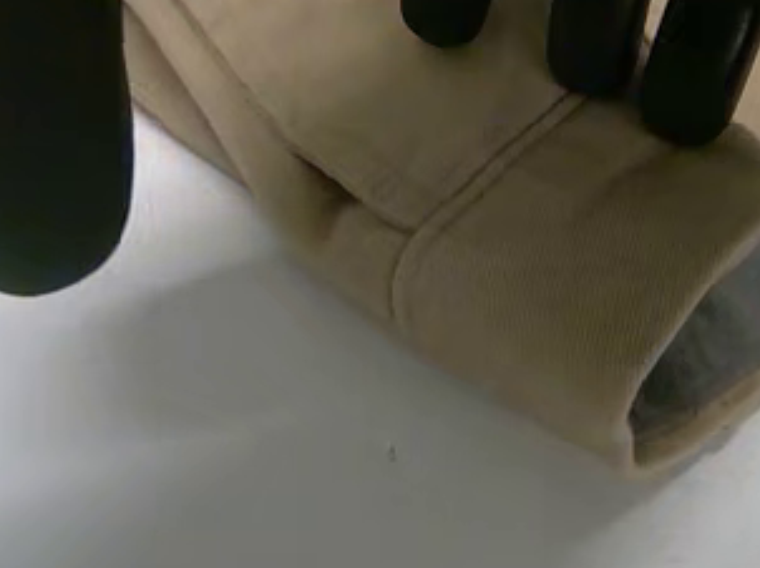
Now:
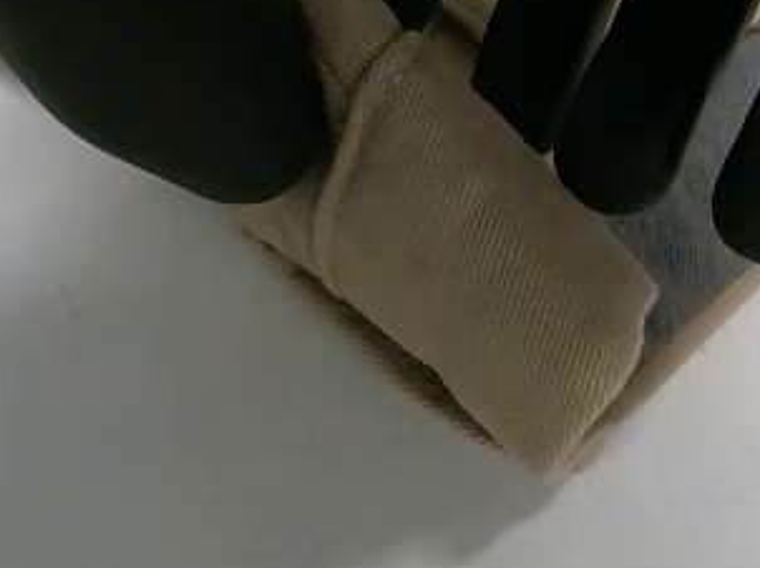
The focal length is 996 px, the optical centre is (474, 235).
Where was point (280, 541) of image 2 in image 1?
out of view
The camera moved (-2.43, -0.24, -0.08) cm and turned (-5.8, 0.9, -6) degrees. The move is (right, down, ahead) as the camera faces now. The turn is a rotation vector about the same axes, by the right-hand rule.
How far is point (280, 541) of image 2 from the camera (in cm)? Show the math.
Match in image 1: out of view, so can't triangulate
Estimated depth ≈ 11.9 cm
